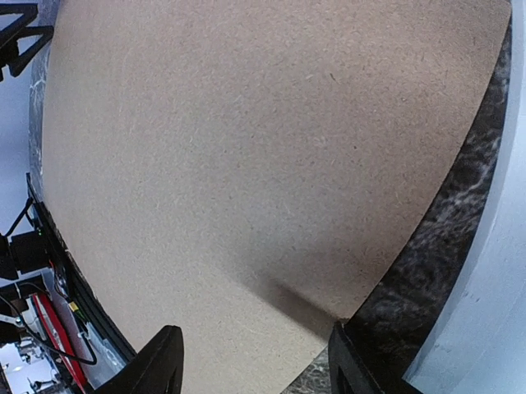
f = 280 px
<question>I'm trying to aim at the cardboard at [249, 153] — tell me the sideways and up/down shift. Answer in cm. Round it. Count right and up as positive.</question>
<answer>(+0, +6)</answer>
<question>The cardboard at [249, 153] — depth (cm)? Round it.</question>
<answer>10</answer>
